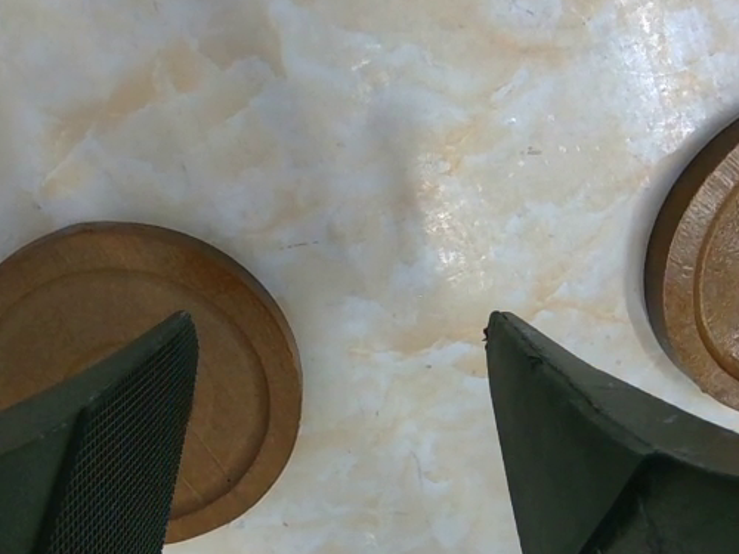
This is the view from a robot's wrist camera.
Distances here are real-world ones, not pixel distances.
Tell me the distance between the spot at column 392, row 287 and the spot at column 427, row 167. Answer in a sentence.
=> Measured in 3D, the distance from the spot at column 392, row 287 to the spot at column 427, row 167 is 0.039 metres.
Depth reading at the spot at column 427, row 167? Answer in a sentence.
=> The camera is separated from the spot at column 427, row 167 by 0.191 metres.
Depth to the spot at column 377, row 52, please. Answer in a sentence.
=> The scene depth at the spot at column 377, row 52 is 0.178 metres.
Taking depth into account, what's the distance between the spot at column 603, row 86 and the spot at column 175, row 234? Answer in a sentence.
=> In the real scene, the spot at column 603, row 86 and the spot at column 175, row 234 are separated by 0.134 metres, point to point.
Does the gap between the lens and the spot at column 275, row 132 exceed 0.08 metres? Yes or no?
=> yes
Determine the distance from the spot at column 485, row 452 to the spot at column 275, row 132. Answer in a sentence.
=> The distance of the spot at column 485, row 452 from the spot at column 275, row 132 is about 0.131 metres.
